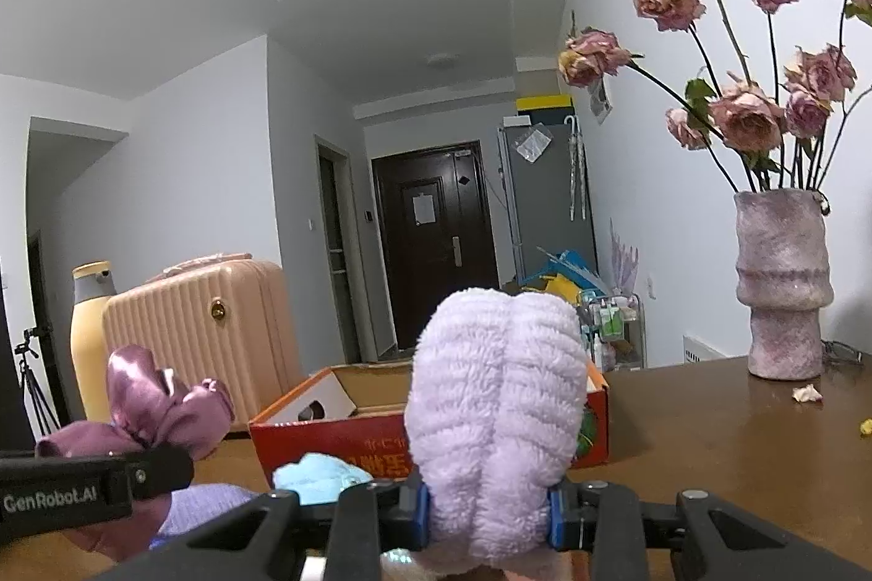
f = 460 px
Which would the camera see as farther away: the light blue plush or the fluffy lilac headband? Answer in a sentence.
Checking the light blue plush against the fluffy lilac headband, the farther from the camera turns out to be the light blue plush.
Checking: how far is the light blue plush located at x=319, y=474 from the fluffy lilac headband located at x=495, y=404? Answer in a sentence.
The direct distance between the light blue plush and the fluffy lilac headband works out to 10.5 in.
Could you tell me the width of the fluffy lilac headband? Answer in a sentence.
The fluffy lilac headband measures 1.8 in across.
